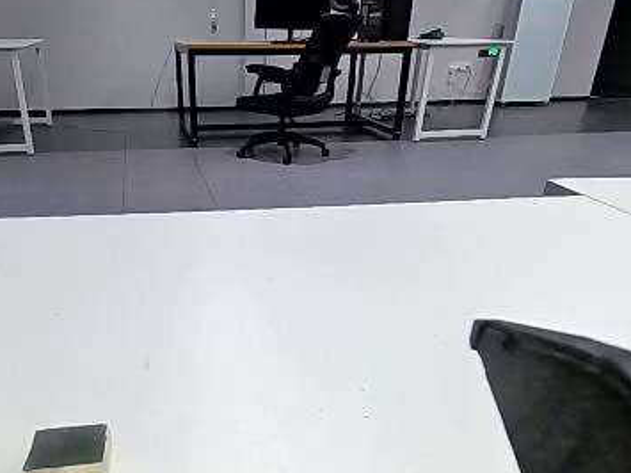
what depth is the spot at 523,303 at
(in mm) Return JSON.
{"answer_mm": 313}
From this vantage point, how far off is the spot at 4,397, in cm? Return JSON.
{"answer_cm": 20.6}
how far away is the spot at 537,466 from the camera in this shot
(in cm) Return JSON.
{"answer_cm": 8.2}
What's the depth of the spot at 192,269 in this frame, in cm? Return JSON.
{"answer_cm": 32.2}
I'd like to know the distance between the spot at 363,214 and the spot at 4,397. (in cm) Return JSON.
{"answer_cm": 28.5}
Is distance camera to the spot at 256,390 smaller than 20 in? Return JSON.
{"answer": true}
